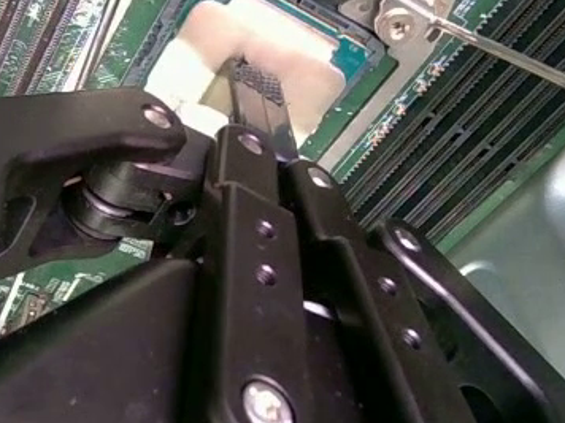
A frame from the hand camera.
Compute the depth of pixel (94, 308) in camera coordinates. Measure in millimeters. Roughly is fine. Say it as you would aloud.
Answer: Seventy-two millimetres.
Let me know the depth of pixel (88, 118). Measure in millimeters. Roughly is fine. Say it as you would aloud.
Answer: Ninety-eight millimetres.
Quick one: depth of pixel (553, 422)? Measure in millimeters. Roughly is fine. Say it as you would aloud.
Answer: Ninety-five millimetres.
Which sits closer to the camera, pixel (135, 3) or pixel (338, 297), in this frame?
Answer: Pixel (338, 297).
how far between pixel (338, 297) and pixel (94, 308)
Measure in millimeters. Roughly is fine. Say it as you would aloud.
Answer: Forty-one millimetres.
